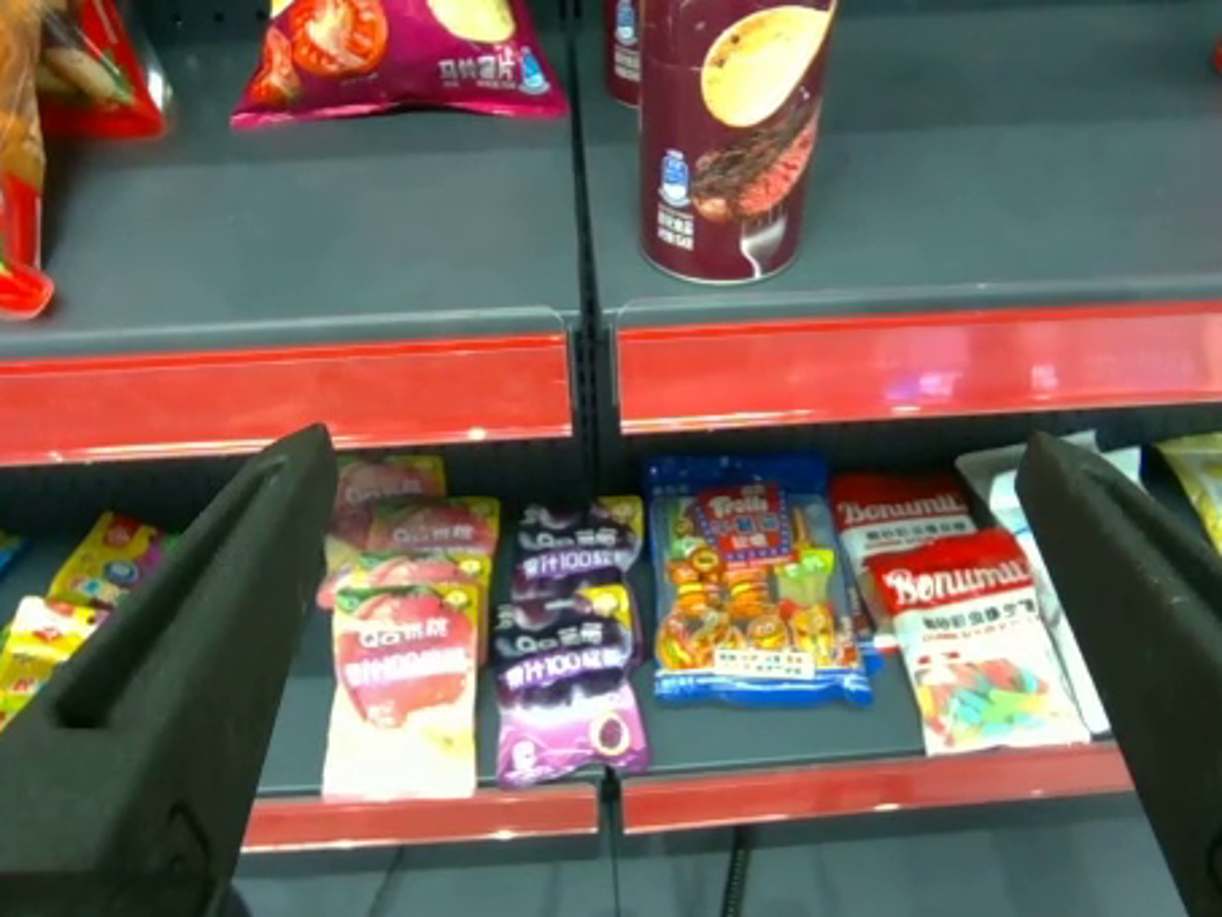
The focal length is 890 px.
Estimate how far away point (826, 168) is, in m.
0.416
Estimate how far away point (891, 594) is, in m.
0.704
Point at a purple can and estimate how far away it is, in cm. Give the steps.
Location: (732, 136)
Edges: (640, 141), (816, 141)
Size in the image = 816 − 640 = 176 px
True size ≈ 6.4 cm
Distance = focal length × true size ÷ size in the image = 890 × 6.4 ÷ 176 = 32.4 cm
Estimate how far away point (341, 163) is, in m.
0.429
